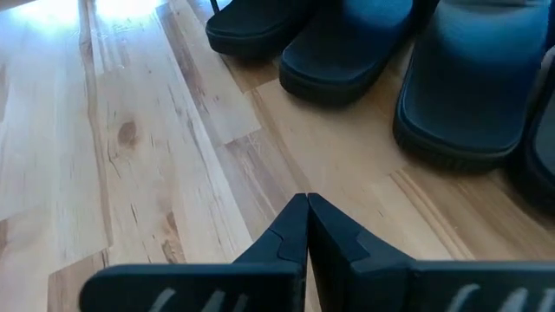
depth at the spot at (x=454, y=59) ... 22.1 centimetres
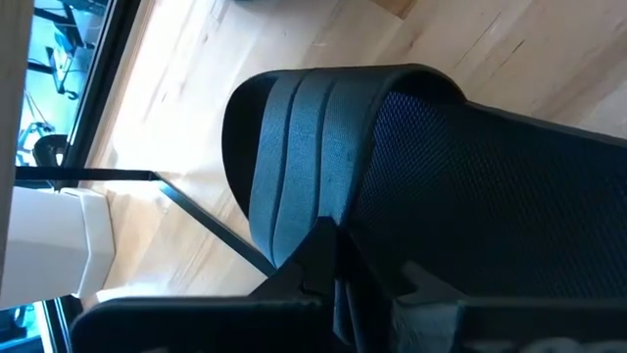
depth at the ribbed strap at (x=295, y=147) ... 12.1 centimetres
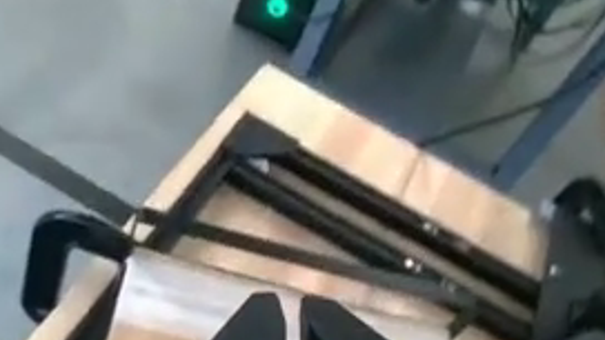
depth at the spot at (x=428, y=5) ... 253.2 centimetres
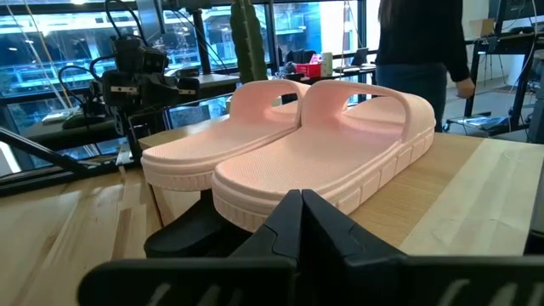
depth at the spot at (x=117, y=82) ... 50.1 centimetres
